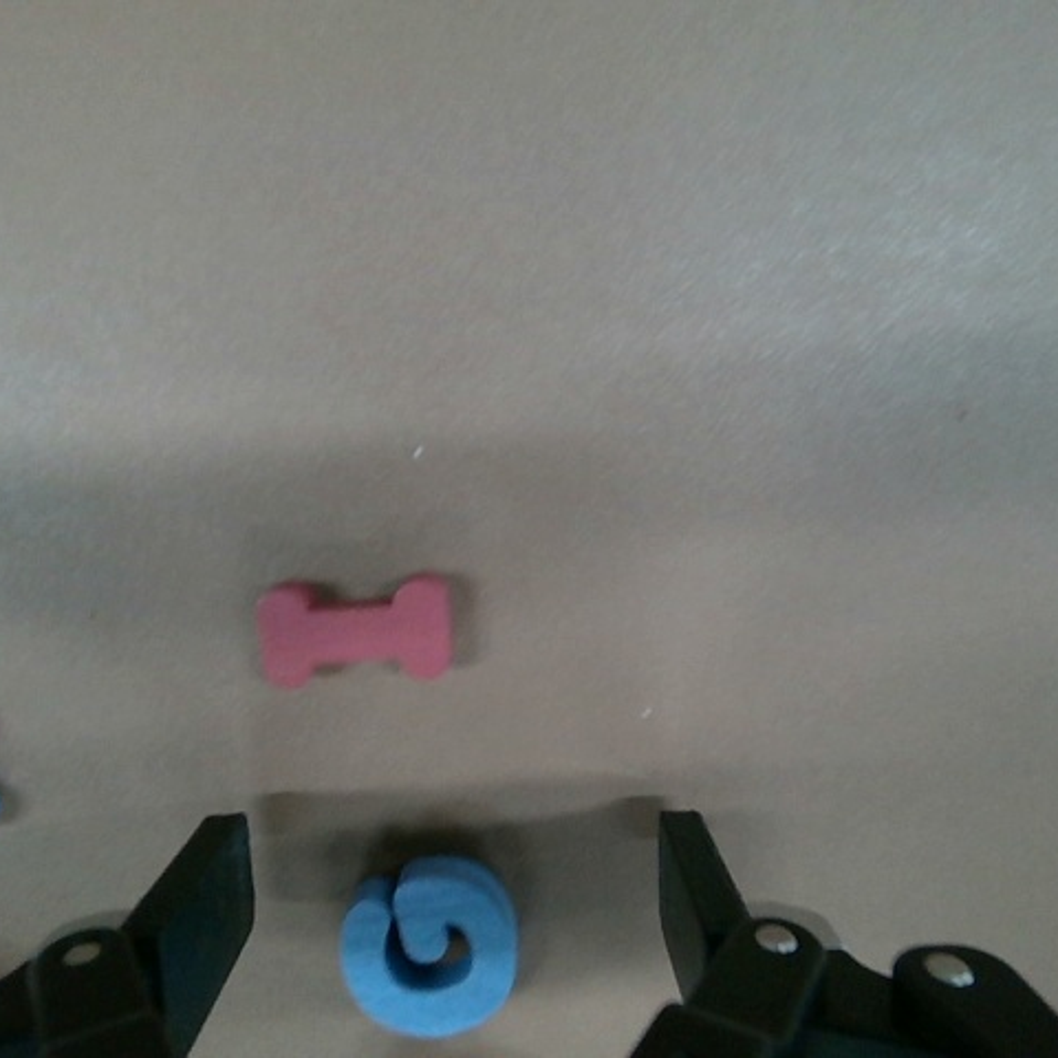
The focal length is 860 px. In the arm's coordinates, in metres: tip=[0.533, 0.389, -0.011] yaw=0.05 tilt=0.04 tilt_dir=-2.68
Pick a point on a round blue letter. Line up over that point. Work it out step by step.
Round blue letter: at (430, 951)
Where the gripper would land: (453, 842)
Gap right in the picture ≈ -0.003 m
Gap up in the picture ≈ -0.013 m
Picture right, in the arm's axes = (cos(yaw), sin(yaw)) = (cos(0.05), sin(0.05)) = (0.999, 0.050)
Picture up, in the arm's axes = (-sin(yaw), cos(yaw)) = (-0.050, 0.999)
Move = gap right · picture right + gap up · picture up = -0.003 · (0.999, 0.050) + (-0.013) · (-0.050, 0.999) = (-0.002, -0.013) m
New position = tip + move = (0.533, 0.389) + (-0.002, -0.013) = (0.531, 0.376) m
Length of the move = √((-0.002)² + (-0.013)²) = 0.013 m
Lined up already (within 0.02 m)? 0.013 < 0.02, so yes
